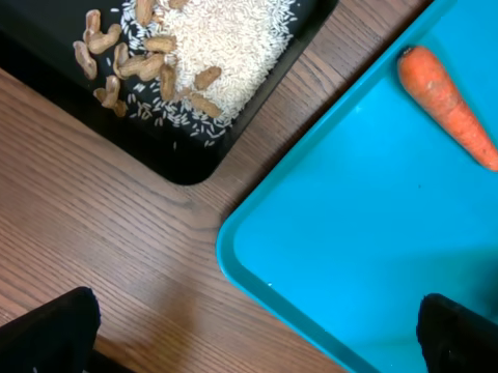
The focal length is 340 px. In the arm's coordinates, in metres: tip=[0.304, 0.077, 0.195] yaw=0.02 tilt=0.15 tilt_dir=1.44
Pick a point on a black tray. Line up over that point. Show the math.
Black tray: at (26, 46)
Where the gripper would land: (253, 155)
Error right in the image ≈ -0.173 m
Error up in the image ≈ 0.085 m
Image right, in the arm's axes = (cos(yaw), sin(yaw)) = (cos(0.02), sin(0.02)) = (1.000, 0.020)
Image up, in the arm's axes = (-sin(yaw), cos(yaw)) = (-0.020, 1.000)
Move = error right * image right + error up * image up = -0.173 * (1.000, 0.020) + 0.085 * (-0.020, 1.000) = (-0.175, 0.082) m
Target = tip + move = (0.304, 0.077) + (-0.175, 0.082) = (0.129, 0.159) m
Distance to move = sqrt((-0.175)^2 + 0.082^2) = 0.193 m
Lined up to begin with (within 0.02 m)? 0.193 >= 0.02, so no
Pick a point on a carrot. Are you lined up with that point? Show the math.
Carrot: at (427, 83)
Where the gripper would land: (253, 155)
Error right in the image ≈ 0.125 m
Error up in the image ≈ 0.062 m
Image right, in the arm's axes = (cos(yaw), sin(yaw)) = (cos(0.02), sin(0.02)) = (1.000, 0.020)
Image up, in the arm's axes = (-sin(yaw), cos(yaw)) = (-0.020, 1.000)
Move = error right * image right + error up * image up = 0.125 * (1.000, 0.020) + 0.062 * (-0.020, 1.000) = (0.124, 0.065) m
Target = tip + move = (0.304, 0.077) + (0.124, 0.065) = (0.428, 0.142) m
Distance to move = sqrt(0.124^2 + 0.065^2) = 0.140 m
Lined up (within 0.02 m)? 0.140 >= 0.02, so no
